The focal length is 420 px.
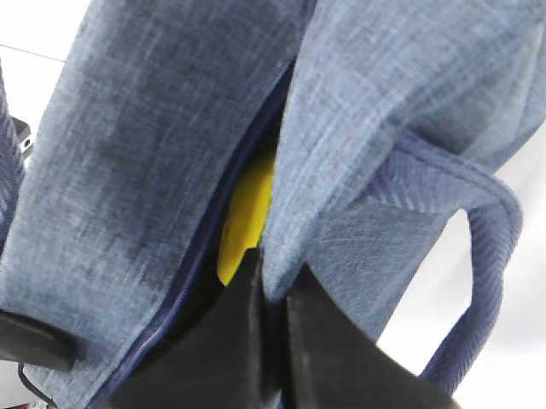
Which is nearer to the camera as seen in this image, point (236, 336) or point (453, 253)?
point (236, 336)

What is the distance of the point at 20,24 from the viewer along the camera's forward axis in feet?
2.19

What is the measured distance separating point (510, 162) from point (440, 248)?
2.53 inches

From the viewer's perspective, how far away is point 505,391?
227 millimetres

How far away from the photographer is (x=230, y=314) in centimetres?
8.3

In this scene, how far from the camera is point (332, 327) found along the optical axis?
7.8 cm

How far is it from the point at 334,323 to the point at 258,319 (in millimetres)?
15

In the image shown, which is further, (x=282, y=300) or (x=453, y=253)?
(x=453, y=253)

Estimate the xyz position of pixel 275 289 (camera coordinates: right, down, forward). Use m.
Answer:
(0.000, 0.023, 0.097)

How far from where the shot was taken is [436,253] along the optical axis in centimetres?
26.1

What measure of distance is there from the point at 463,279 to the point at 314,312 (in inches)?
7.71

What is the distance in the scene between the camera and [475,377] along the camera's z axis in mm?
239

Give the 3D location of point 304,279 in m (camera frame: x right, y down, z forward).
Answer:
(0.007, 0.021, 0.097)

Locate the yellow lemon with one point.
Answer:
[248, 217]

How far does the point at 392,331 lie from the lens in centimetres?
27.8

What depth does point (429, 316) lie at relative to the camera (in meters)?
0.26

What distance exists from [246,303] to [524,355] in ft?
0.67
